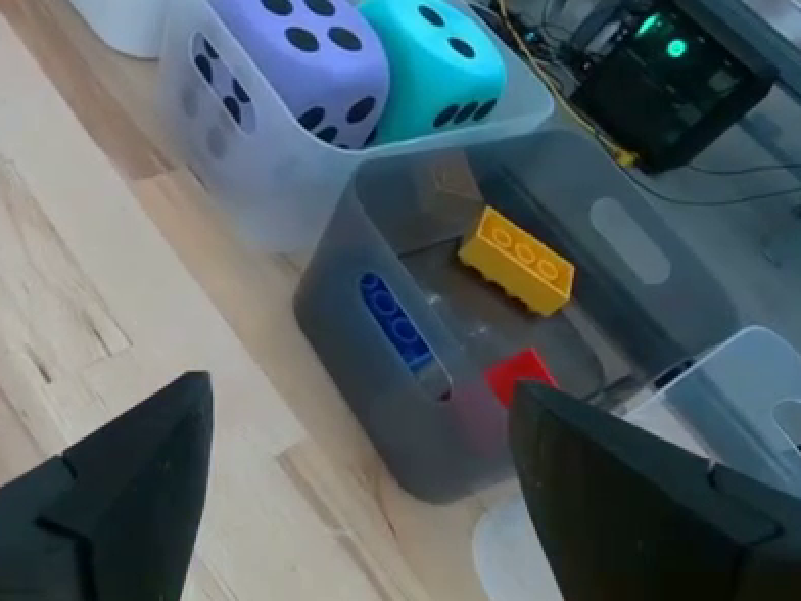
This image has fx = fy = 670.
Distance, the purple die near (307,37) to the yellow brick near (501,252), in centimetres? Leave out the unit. 15.7
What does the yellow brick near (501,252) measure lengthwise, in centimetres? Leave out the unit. 6.4
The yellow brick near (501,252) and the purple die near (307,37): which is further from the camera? yellow brick
